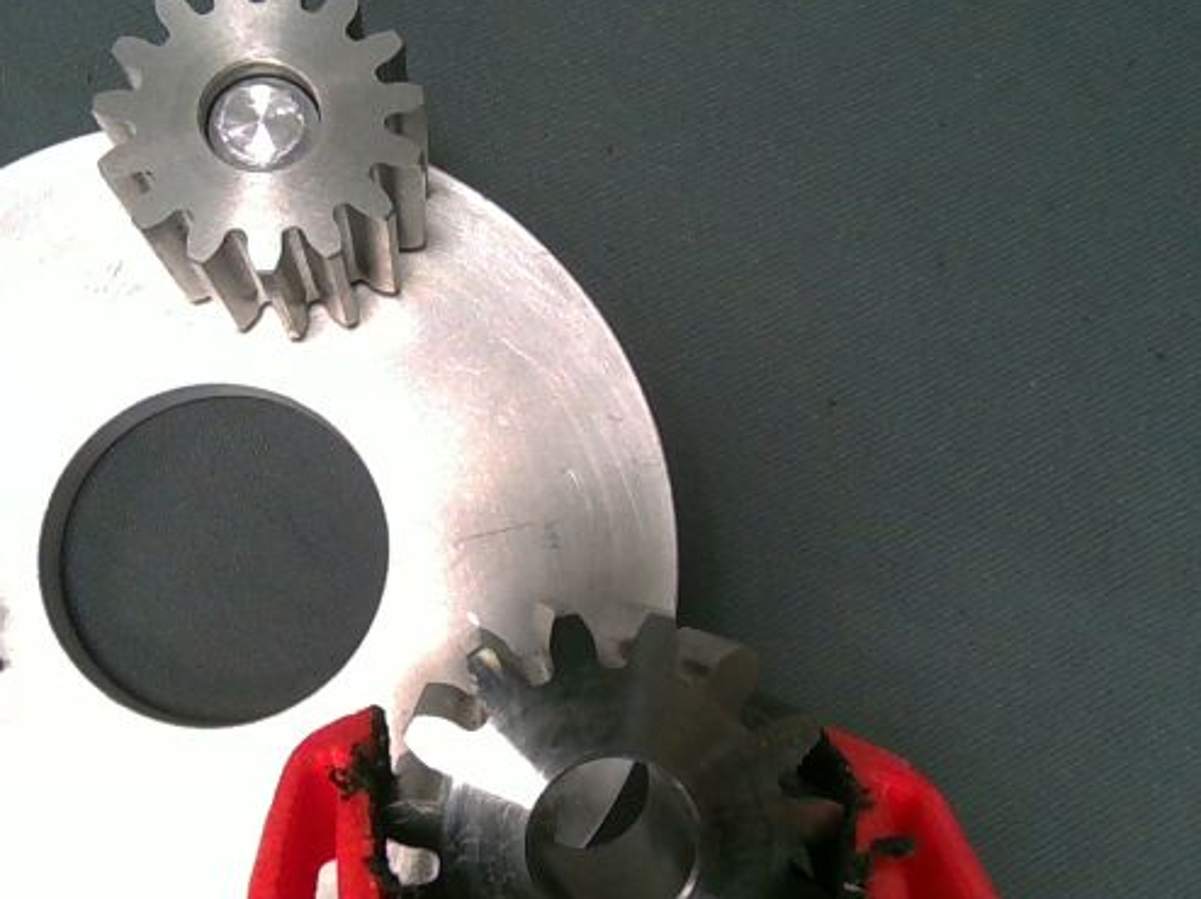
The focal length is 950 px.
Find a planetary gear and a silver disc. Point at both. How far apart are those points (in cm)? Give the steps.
Planetary gear: at (268, 129), depth ≈ 11.8 cm
Silver disc: at (74, 878), depth ≈ 13.0 cm
Difference across the image ≈ 10.3 cm
Depth difference = 13.0 − 11.8 = 1.2 cm
Straight-line distance = √(difference across the image² + depth difference²) = √(10.3² + 1.2²) = 10.4 cm
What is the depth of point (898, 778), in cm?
8.2
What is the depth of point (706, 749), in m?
0.08
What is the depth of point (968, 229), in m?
0.16
